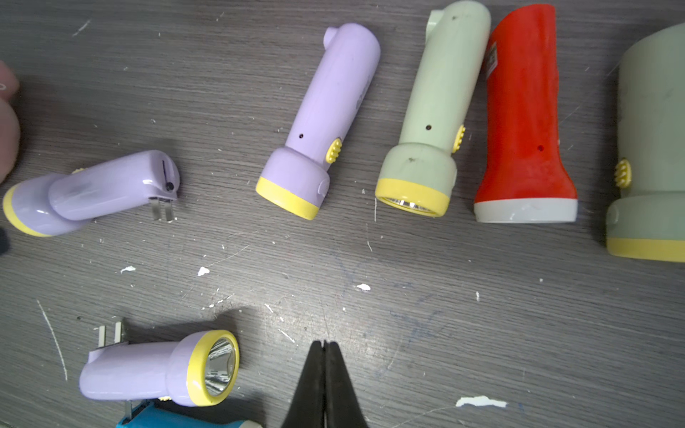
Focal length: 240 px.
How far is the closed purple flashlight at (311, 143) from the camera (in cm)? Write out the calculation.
Actual size ≈ 11.7 cm
Edge pixels: (282, 208), (365, 27)
Apparent size = √((365 - 282)² + (208 - 27)²) = 199 px
Depth = focal length · actual size / apparent size = 240 · 11.7 / 199 = 14.1 cm
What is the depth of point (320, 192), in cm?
15.6
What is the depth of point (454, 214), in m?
0.174
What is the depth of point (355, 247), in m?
0.185
